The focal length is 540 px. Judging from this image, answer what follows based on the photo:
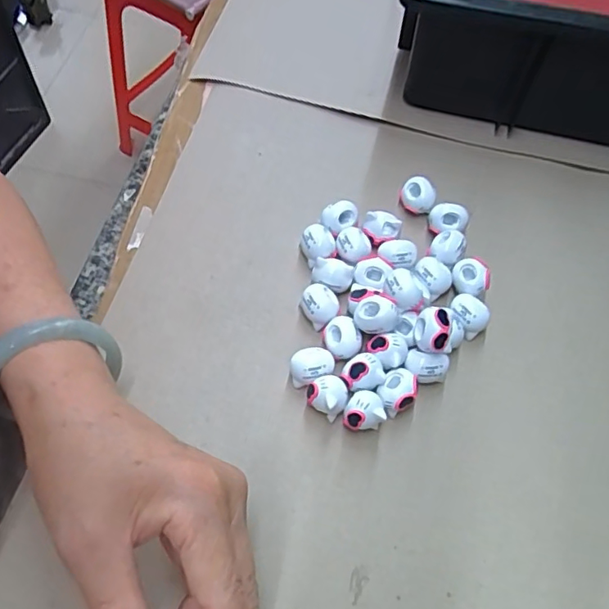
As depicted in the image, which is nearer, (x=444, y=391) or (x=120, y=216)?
(x=444, y=391)

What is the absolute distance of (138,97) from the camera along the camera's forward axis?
1.391m

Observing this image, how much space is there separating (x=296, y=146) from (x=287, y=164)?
19mm

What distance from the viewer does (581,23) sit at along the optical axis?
369 mm

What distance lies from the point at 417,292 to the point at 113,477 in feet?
0.678

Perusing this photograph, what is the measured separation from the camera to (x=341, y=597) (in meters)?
0.257

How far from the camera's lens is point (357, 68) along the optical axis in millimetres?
1409

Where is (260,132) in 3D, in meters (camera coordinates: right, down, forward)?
(-0.035, -0.130, 0.430)

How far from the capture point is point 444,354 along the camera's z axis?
31.9cm

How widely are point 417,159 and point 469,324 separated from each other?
156mm

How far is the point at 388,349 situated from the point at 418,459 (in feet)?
0.217

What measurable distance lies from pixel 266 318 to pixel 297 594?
0.547ft

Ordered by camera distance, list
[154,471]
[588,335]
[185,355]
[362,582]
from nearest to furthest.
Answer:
[154,471], [362,582], [185,355], [588,335]

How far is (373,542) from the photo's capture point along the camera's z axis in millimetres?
273

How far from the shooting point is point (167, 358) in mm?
322

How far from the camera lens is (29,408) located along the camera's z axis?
22.4cm

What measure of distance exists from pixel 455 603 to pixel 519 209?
0.920ft

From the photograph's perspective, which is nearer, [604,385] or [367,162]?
[604,385]

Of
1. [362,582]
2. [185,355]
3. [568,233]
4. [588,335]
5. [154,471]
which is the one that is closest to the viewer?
[154,471]

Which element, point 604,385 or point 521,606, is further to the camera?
point 604,385

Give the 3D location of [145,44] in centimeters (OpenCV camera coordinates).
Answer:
(-35.3, -56.5, 124.1)

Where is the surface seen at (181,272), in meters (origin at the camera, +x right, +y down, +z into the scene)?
(-0.082, -0.020, 0.356)

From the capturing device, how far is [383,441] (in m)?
0.307
